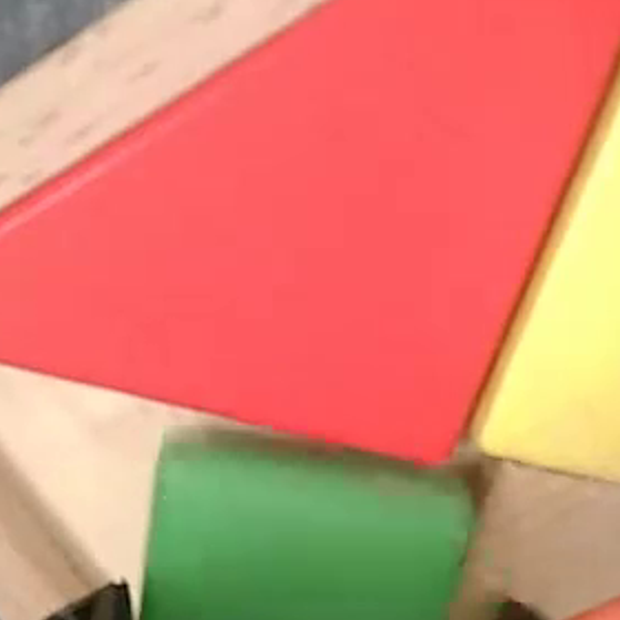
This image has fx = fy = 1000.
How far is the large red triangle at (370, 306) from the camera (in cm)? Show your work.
Actual span: about 4.8 cm
Opposite edges: (219, 71), (457, 441)
Span in the image = sqrt((457 - 219)^2 + (441 - 71)^2) = 440 px
Depth = focal length * actual span / span in the image = 1000 * 4.8 / 440 = 10.9 cm
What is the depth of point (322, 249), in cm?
10.6
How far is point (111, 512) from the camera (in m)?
0.130
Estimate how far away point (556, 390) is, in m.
0.112
